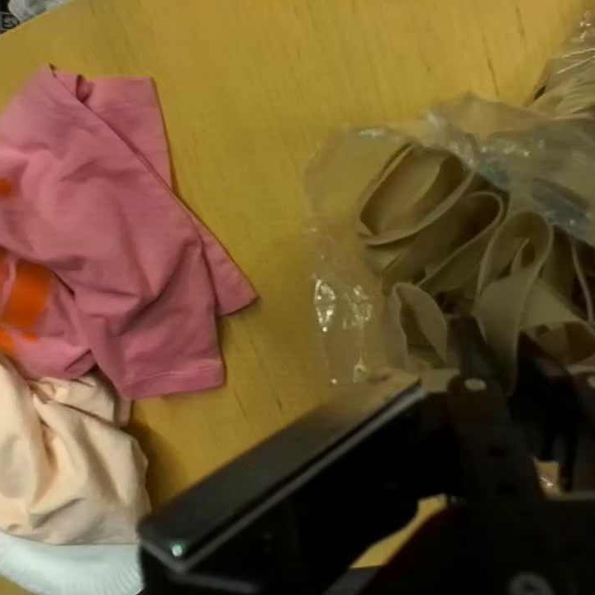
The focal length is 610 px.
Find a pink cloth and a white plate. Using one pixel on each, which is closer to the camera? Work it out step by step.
Pink cloth: pixel (99, 279), depth ≈ 36.7 cm
White plate: pixel (51, 568), depth ≈ 56.1 cm
Compare the depths: 36.7 < 56.1
Closer to the camera: pink cloth
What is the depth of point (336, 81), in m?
0.35
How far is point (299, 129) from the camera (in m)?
0.36
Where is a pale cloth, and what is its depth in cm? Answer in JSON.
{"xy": [29, 457], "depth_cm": 41.3}
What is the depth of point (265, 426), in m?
0.45
